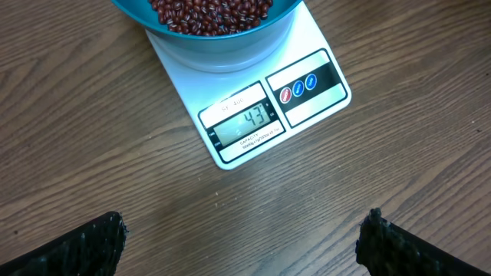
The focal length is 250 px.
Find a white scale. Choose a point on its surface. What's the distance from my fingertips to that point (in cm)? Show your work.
Where the fingertips would meet: at (243, 226), depth: about 9.5 cm
White scale: at (258, 92), depth: about 23.6 cm
Forward = object depth - fingertip depth = 23.6 - 9.5 = 14.1 cm
Right of the fingertips: about 1.2 cm
Down from the fingertips: about -7.8 cm
Straight-line distance = sqrt(forward^2 + right^2 + down^2) = sqrt(14.1^2 + 1.2^2 + (-7.8)^2) = 16.2 cm
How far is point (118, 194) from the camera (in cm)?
24.2
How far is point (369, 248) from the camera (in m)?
0.090
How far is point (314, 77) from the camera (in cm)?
24.2
